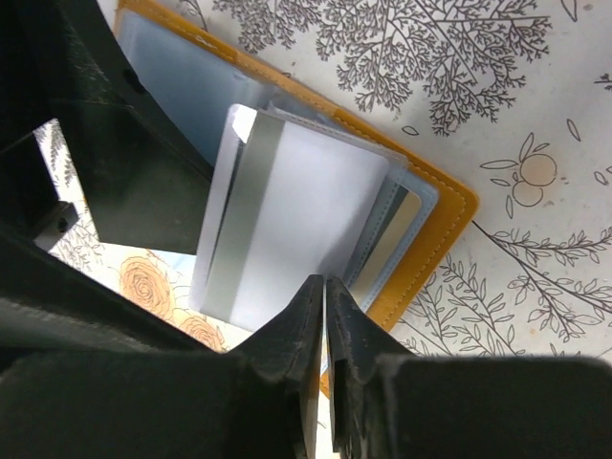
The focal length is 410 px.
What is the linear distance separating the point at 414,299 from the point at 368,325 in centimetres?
6.0

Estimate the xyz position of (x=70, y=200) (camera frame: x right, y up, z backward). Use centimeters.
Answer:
(-12.9, 1.6, -23.2)

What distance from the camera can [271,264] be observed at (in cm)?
15.4

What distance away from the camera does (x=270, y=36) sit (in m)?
0.150

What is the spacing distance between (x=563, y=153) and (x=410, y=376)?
11.1 centimetres

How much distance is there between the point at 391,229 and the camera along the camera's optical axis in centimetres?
13.9

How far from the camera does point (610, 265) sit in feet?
0.383

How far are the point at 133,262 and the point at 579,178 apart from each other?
0.666 feet

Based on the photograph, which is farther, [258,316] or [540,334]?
[258,316]

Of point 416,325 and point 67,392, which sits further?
point 416,325

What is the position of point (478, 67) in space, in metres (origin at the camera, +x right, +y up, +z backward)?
(0.051, 0.048, -0.120)

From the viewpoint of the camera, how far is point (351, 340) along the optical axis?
0.280ft

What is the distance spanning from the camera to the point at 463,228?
0.134 m

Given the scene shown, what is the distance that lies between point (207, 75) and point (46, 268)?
0.104 metres

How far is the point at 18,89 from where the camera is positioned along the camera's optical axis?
0.418ft

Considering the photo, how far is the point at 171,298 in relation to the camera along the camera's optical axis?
21.5cm

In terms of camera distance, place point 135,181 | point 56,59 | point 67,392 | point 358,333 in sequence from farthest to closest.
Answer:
point 135,181 → point 56,59 → point 358,333 → point 67,392

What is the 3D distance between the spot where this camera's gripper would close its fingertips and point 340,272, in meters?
0.008

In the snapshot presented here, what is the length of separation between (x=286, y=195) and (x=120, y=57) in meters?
0.072

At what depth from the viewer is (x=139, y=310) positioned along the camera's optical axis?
0.326ft

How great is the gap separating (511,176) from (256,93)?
9.5 cm

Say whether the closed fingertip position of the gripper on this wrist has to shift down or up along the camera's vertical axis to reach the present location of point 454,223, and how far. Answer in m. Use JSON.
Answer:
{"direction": "up", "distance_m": 0.022}

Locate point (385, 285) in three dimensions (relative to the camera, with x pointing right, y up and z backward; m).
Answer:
(0.030, -0.021, -0.152)

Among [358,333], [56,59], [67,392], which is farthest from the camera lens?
[56,59]

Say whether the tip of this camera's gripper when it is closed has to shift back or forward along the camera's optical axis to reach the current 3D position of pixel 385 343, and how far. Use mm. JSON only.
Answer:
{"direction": "back", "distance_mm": 65}

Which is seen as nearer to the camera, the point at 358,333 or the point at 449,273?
the point at 358,333

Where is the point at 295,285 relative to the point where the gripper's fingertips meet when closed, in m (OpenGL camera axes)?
(-0.010, -0.001, -0.007)
